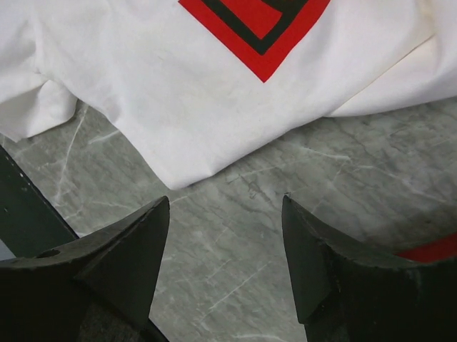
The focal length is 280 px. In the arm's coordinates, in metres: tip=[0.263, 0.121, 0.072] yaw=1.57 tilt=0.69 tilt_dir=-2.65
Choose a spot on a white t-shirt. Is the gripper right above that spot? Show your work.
White t-shirt: pixel (201, 80)
Spot straight below the gripper: (259, 172)
Offset right in the picture ≈ -0.030 m
Offset up in the picture ≈ 0.065 m
Picture right, in the arm's axes = (cos(yaw), sin(yaw)) = (cos(1.57), sin(1.57)) = (0.001, 1.000)
Picture up, in the arm's axes = (-sin(yaw), cos(yaw)) = (-1.000, 0.001)
Move = offset right × picture right + offset up × picture up = -0.030 × (0.001, 1.000) + 0.065 × (-1.000, 0.001) = (-0.065, -0.030) m
New position = tip + move = (0.263, 0.121) + (-0.065, -0.030) = (0.198, 0.091) m
Length of the move = √((-0.065)² + (-0.030)²) = 0.072 m
Lined up (within 0.02 m)? 0.072 ≥ 0.02, so no
